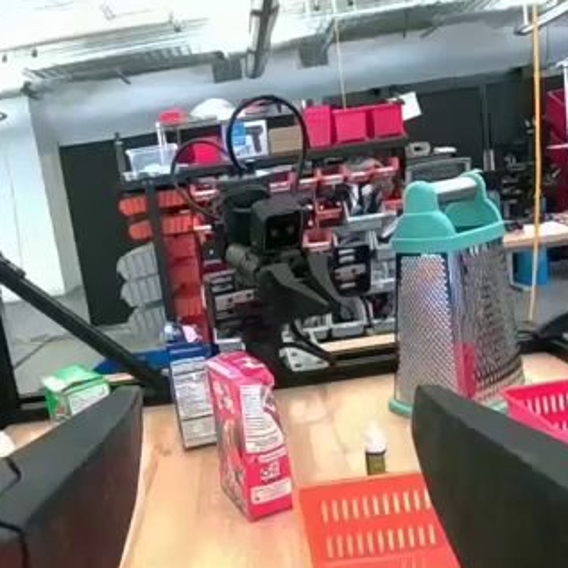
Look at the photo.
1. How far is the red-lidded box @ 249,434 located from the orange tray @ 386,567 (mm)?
Around 134mm.
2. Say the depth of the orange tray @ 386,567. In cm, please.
Close to 38.5cm.
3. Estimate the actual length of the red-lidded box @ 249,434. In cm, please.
Around 13.6cm long.
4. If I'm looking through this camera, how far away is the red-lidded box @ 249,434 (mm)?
Around 455mm.
